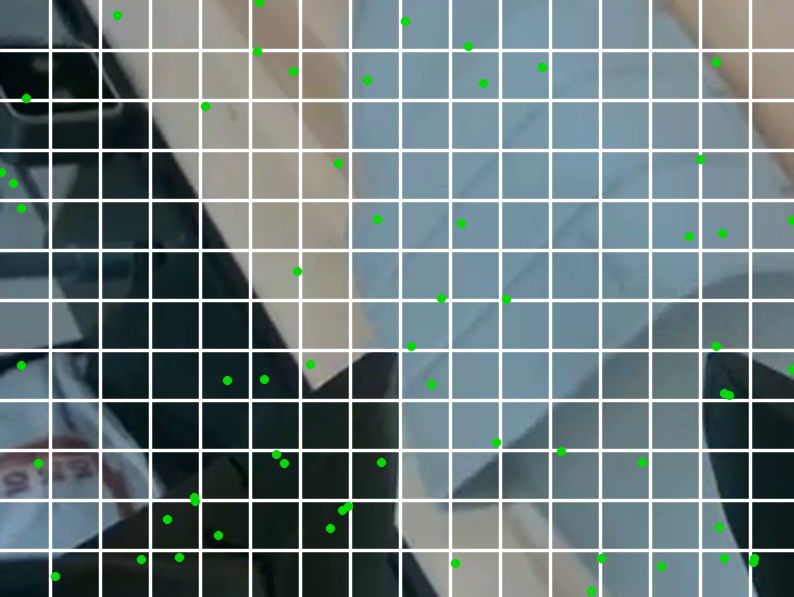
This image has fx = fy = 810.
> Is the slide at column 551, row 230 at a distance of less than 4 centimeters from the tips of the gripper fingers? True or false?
false
